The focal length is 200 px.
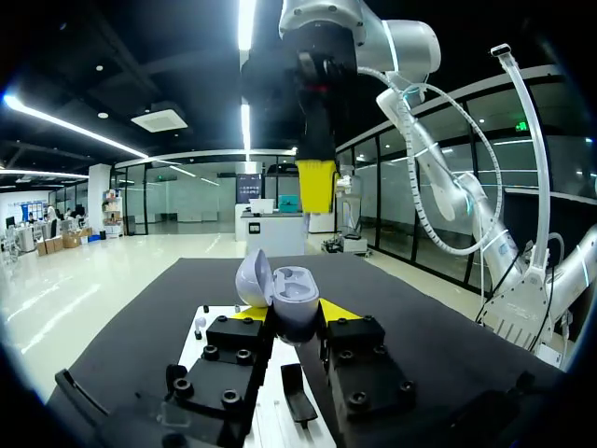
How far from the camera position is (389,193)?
3.222 metres

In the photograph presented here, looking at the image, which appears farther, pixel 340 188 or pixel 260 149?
pixel 260 149

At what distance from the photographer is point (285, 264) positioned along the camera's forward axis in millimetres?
628

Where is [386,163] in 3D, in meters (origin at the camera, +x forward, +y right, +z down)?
(3.285, 1.580, -1.182)

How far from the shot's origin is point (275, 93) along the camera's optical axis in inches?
5.67

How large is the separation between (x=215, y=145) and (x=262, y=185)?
5.947ft

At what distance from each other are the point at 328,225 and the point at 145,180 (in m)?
5.299

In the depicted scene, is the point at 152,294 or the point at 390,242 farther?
the point at 390,242

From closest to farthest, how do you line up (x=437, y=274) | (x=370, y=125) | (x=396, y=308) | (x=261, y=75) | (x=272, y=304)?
(x=272, y=304), (x=261, y=75), (x=396, y=308), (x=437, y=274), (x=370, y=125)

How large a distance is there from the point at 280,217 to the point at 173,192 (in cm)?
381.8

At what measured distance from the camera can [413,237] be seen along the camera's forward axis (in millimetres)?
2583

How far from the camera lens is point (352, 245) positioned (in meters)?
3.002

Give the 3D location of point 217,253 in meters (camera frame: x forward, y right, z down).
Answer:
(2.985, -1.367, 0.425)

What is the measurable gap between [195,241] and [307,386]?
4.321m

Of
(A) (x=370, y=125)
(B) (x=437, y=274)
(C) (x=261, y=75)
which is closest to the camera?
(C) (x=261, y=75)

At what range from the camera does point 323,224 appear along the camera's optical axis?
15.627 feet

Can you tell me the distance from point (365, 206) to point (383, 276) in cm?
361.6

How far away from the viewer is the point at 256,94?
14.8cm

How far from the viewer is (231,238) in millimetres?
4234

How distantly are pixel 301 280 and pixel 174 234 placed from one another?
545.7 centimetres

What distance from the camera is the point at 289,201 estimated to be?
10.176 ft

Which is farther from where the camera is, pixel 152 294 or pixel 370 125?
pixel 370 125

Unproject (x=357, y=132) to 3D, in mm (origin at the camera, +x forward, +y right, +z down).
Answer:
(3813, 1222, -2078)
